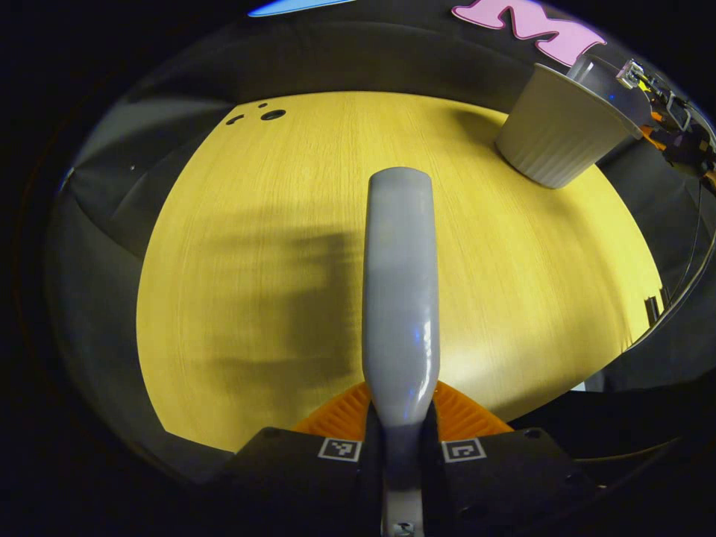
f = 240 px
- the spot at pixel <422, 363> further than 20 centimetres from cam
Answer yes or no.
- No
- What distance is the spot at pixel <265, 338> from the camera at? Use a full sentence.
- The spot at pixel <265, 338> has a depth from the camera of 19.8 centimetres.
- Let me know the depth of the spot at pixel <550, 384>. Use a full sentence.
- The spot at pixel <550, 384> is at a depth of 17.5 centimetres.
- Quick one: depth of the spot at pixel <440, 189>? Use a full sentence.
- The camera depth at the spot at pixel <440, 189> is 26.8 centimetres.
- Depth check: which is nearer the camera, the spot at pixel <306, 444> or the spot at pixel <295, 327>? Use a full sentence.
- Out of the spot at pixel <306, 444> and the spot at pixel <295, 327>, closest to the camera is the spot at pixel <306, 444>.
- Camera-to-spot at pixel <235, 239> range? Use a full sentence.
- From the lens, the spot at pixel <235, 239> is about 23.7 centimetres away.
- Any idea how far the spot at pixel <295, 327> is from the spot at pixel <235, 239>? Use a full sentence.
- The 3D distance between the spot at pixel <295, 327> and the spot at pixel <235, 239> comes to 12.8 centimetres.
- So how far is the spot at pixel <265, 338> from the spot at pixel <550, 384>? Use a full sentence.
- The vector from the spot at pixel <265, 338> to the spot at pixel <550, 384> has a length of 31.1 centimetres.
